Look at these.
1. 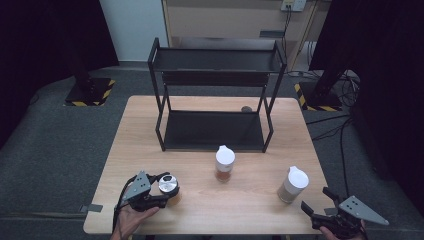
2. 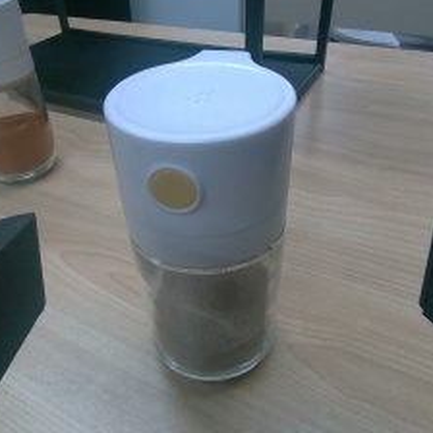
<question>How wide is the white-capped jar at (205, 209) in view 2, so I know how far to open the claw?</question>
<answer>0.053 meters.</answer>
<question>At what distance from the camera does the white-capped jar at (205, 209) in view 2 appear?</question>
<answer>0.121 meters.</answer>
